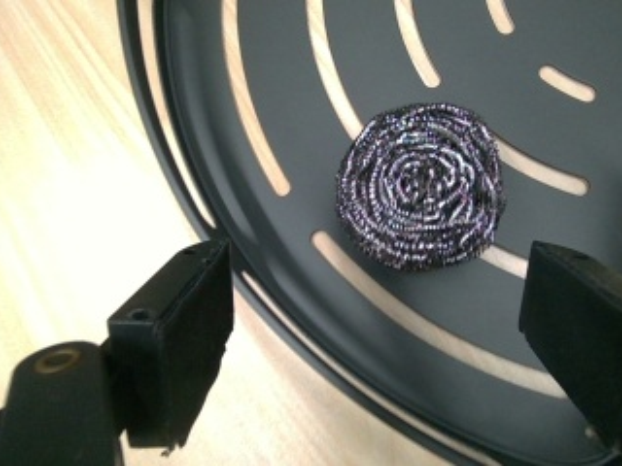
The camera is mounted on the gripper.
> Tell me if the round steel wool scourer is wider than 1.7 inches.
Yes
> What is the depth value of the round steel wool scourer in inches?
5.4
